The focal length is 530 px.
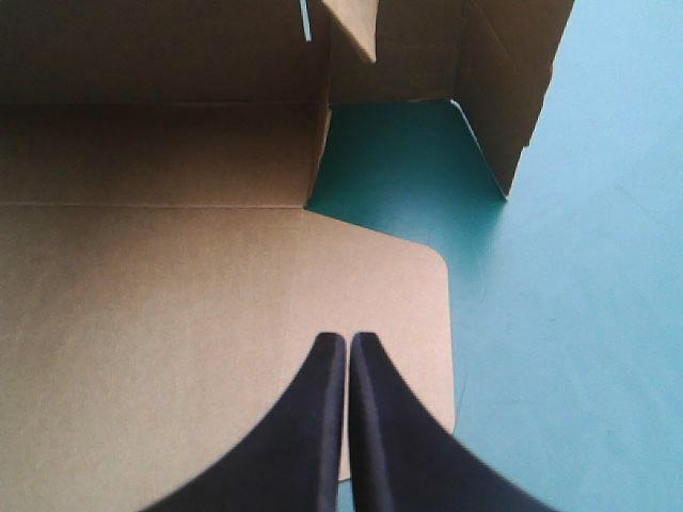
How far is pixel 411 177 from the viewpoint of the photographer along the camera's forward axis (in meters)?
0.368

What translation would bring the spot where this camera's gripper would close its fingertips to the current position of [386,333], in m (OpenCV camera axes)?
(0.026, 0.028, 0.190)

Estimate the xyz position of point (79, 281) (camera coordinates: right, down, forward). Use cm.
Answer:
(-16.9, 3.2, 34.3)

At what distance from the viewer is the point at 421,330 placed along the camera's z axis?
313 millimetres

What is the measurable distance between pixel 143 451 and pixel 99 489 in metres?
0.027

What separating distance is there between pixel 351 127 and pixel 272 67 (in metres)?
0.071

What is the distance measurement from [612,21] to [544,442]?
0.338m

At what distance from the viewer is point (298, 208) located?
1.183ft

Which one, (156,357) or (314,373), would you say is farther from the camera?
(156,357)

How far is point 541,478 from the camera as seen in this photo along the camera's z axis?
27.1cm

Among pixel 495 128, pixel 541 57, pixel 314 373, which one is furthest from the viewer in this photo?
pixel 495 128

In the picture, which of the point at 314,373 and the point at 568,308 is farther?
the point at 568,308

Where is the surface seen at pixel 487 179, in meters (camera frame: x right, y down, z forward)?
(0.101, -0.035, 0.363)

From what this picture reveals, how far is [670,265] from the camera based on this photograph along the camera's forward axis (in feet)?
1.058

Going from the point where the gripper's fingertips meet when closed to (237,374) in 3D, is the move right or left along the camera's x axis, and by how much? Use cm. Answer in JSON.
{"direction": "left", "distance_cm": 6.1}

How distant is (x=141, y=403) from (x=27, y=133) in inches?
9.49

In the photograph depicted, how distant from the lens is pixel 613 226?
0.338 meters

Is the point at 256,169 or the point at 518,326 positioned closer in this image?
the point at 518,326

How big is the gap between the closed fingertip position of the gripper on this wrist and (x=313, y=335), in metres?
0.196

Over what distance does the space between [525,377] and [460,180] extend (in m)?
0.136

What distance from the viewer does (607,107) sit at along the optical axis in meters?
0.387

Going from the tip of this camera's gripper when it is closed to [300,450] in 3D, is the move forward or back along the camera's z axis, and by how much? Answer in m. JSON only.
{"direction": "back", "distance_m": 0.049}

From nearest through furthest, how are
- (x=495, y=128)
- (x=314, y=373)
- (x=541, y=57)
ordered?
(x=314, y=373), (x=541, y=57), (x=495, y=128)

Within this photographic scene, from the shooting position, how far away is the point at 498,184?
1.180ft

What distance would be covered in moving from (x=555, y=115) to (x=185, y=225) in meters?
0.276

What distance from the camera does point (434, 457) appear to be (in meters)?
0.072

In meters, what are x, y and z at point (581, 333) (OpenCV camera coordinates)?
(0.138, 0.059, 0.306)
